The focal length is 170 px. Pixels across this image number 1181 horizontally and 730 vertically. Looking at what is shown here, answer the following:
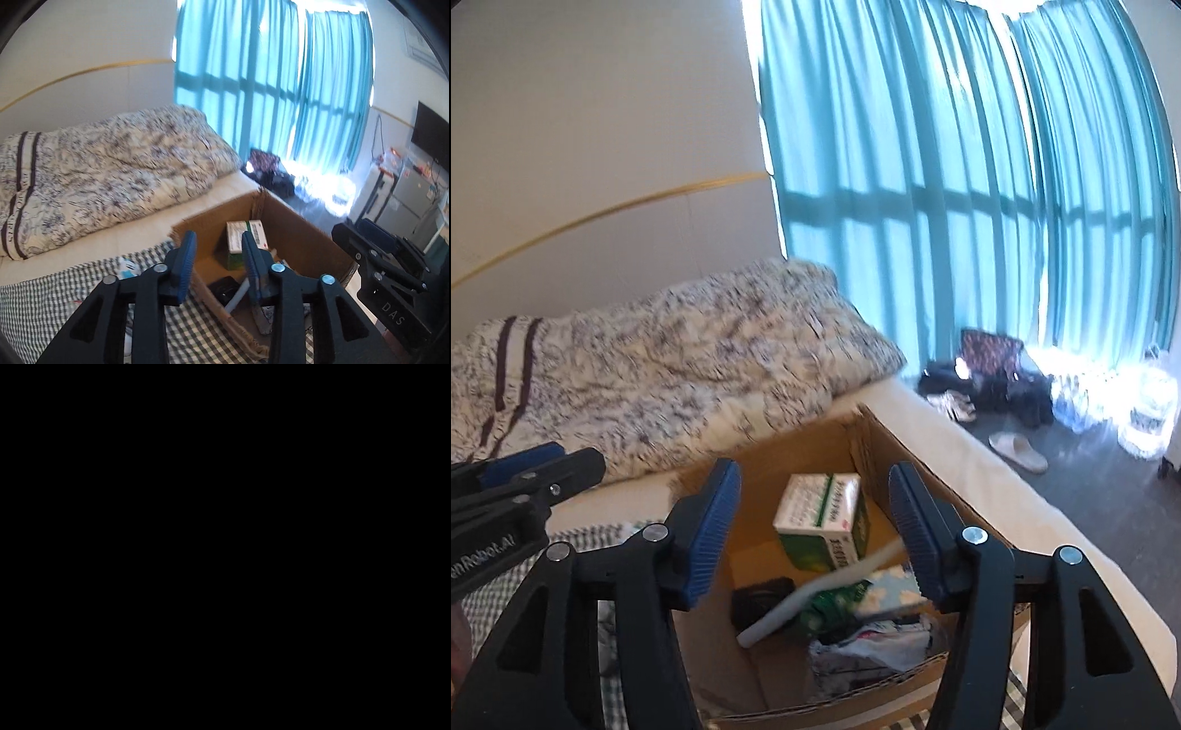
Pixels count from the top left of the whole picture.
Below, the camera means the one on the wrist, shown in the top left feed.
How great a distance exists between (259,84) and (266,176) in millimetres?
990

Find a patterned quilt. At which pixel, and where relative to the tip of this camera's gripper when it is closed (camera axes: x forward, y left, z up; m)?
(98, 173), offset (0.442, 0.478, 0.108)

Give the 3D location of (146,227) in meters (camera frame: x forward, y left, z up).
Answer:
(0.478, 0.214, -0.107)

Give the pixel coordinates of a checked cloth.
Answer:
(56, 301)

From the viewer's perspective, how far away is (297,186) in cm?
167.5

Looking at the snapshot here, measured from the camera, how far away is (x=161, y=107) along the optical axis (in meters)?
0.79

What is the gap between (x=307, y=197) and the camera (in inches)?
63.05

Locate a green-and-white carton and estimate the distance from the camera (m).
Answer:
(235, 238), 0.340 m

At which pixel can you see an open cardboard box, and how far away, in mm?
(295, 220), 328 mm

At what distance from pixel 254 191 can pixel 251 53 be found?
161.3cm

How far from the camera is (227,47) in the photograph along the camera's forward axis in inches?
43.01

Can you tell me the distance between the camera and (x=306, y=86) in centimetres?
167.3

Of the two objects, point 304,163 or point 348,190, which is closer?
point 348,190

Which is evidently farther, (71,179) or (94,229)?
(71,179)

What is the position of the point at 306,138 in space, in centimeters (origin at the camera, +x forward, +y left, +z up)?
(199.0, -116.9, 71.1)

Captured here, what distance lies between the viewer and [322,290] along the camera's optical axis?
59 mm

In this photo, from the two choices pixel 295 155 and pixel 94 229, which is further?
pixel 295 155

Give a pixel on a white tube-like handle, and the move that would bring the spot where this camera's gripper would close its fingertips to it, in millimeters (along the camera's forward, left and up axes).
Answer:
(239,297), offset (142, -39, -158)

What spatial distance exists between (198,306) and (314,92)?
7.678 feet

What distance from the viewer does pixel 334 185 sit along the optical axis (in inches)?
56.44

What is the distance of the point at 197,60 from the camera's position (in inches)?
42.13

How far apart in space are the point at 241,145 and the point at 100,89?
1470 millimetres
